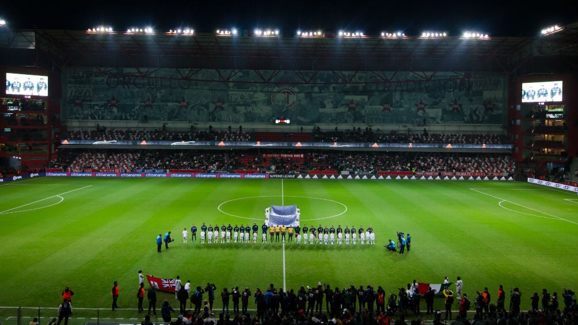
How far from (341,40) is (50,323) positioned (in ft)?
155

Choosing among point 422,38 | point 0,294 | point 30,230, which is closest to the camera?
point 0,294

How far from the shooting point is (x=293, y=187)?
153ft

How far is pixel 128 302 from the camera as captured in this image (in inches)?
651

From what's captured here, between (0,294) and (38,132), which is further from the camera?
(38,132)

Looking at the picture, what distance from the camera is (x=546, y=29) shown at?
45.3 m

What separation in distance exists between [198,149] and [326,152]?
19.4 metres

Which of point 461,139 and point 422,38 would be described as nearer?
point 422,38

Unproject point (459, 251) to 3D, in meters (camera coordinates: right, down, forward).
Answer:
(9.54, 4.97, 23.30)

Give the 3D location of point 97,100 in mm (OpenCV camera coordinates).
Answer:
(-28907, -9274, 62531)

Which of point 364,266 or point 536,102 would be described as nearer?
point 364,266

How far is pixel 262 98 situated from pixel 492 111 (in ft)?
116

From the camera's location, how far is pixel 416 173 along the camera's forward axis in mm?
56562

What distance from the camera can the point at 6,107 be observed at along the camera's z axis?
51906 millimetres

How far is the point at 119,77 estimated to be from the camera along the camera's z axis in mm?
62000

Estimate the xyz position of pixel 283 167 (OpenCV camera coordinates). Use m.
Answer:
(-0.77, 0.73, 58.81)

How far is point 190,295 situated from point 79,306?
164 inches

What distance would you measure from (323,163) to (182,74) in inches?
983

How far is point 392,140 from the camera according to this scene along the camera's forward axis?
62.2m

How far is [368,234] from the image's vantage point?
992 inches

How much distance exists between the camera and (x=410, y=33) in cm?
4781

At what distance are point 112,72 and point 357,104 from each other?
3694cm

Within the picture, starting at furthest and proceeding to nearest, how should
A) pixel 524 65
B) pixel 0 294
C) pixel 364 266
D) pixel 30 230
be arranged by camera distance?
pixel 524 65, pixel 30 230, pixel 364 266, pixel 0 294
